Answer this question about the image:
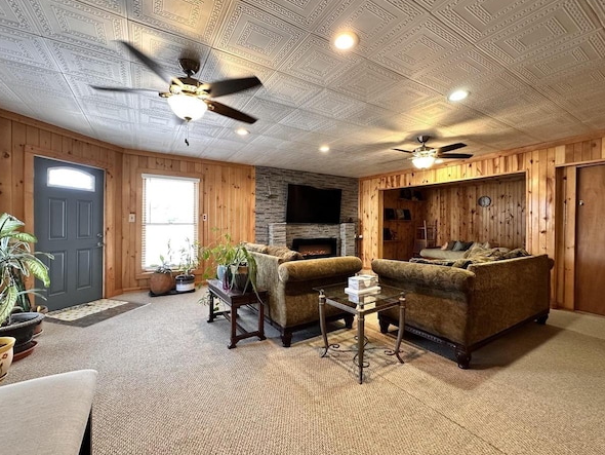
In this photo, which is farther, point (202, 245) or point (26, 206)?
point (202, 245)

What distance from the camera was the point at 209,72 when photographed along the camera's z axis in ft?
7.73

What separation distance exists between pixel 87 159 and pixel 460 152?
6.08 metres

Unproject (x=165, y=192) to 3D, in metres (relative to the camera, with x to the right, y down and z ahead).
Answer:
(-2.63, -0.68, 5.37)

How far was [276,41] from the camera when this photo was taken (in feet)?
6.37

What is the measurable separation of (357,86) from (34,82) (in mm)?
3025

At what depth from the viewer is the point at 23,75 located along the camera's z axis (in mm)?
2480

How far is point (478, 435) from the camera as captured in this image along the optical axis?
1.66 metres

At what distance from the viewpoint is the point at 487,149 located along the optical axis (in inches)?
181

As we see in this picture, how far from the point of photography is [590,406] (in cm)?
194

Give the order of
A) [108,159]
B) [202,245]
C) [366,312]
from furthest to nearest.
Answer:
[202,245]
[108,159]
[366,312]

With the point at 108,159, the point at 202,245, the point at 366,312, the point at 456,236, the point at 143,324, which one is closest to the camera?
the point at 366,312

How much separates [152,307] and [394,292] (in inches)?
138

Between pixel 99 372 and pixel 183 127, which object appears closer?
pixel 99 372

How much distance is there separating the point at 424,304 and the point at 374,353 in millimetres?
671

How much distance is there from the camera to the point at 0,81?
2611 millimetres

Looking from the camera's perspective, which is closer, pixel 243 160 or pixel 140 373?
pixel 140 373

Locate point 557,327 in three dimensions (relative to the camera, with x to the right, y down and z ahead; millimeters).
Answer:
(3152, 1227, 3475)

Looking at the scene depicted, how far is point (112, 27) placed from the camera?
71.4 inches

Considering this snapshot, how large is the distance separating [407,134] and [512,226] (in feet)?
14.8

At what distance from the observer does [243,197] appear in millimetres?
6140

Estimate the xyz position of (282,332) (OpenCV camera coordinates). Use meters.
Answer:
(-0.20, 1.07, 2.87)

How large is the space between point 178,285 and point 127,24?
4.19m
